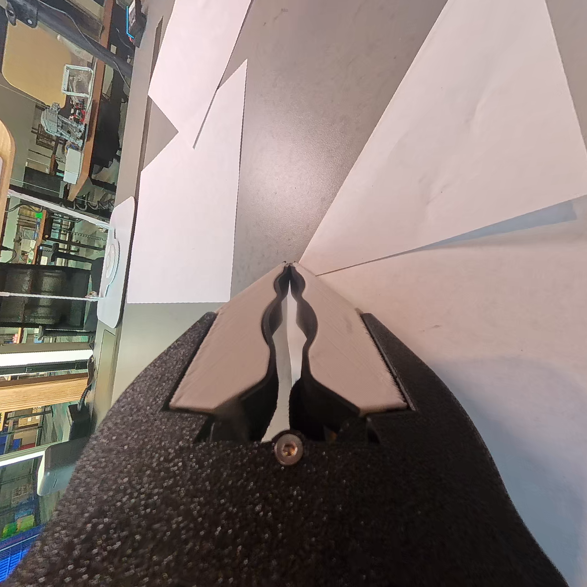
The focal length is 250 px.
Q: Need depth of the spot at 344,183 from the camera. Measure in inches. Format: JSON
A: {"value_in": 5.3}
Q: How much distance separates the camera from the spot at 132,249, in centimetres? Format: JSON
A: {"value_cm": 39.5}
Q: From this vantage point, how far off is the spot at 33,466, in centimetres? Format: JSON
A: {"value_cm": 390.2}
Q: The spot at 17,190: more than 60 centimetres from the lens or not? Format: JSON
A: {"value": true}
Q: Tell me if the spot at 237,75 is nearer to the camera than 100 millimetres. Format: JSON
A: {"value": false}
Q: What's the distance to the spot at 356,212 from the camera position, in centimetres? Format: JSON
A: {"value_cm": 12.9}
